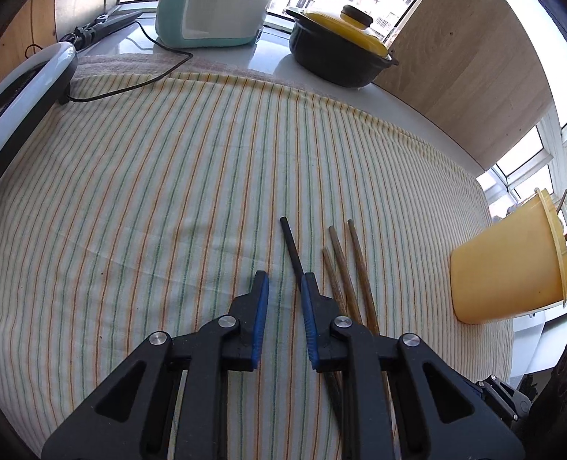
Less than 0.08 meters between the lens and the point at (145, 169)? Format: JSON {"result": false}
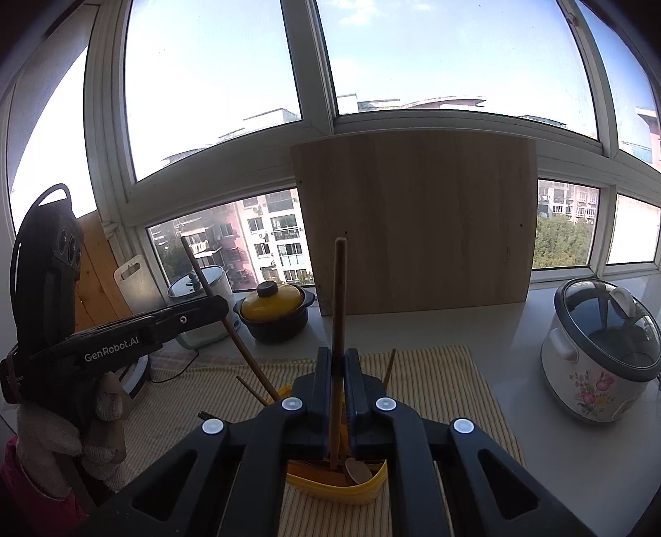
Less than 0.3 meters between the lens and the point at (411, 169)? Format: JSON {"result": false}
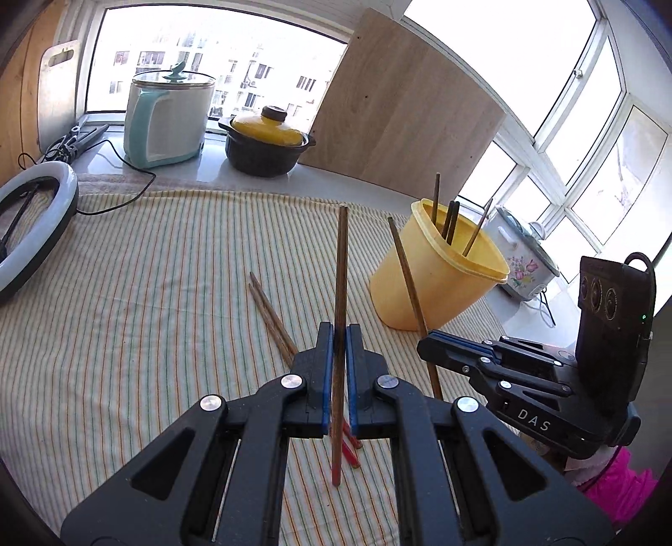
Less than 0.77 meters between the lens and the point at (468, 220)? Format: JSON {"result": true}
